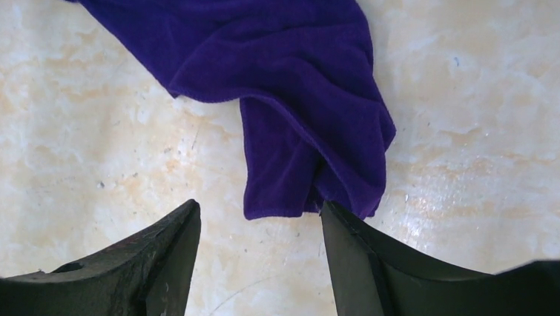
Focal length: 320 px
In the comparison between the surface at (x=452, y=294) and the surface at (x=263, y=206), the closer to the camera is the surface at (x=452, y=294).
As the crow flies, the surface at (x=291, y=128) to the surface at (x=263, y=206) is 6.5 centimetres.
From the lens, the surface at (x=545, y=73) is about 22.9 centimetres away.
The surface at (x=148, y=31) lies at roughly 28.8 centimetres from the camera.
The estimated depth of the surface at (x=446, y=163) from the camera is 24.6 centimetres.
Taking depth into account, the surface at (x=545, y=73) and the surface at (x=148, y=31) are 31.7 centimetres apart.
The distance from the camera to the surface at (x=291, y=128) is 25.5 centimetres.
